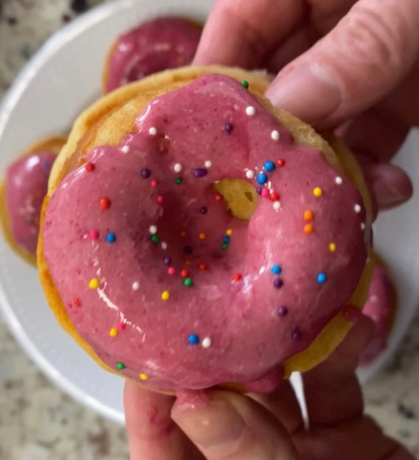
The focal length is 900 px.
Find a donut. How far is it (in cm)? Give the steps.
Location: (203, 233)
Endpoints: (57, 160), (360, 306)
Size in pixels = √((360 - 57)² + (306 - 160)²) = 336 px
Actual size ≈ 7.1 cm
Distance = focal length × actual size / size in pixels = 900 × 7.1 / 336 = 19.0 cm
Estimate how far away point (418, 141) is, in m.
0.294
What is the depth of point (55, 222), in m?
0.191
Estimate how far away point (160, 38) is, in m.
0.290
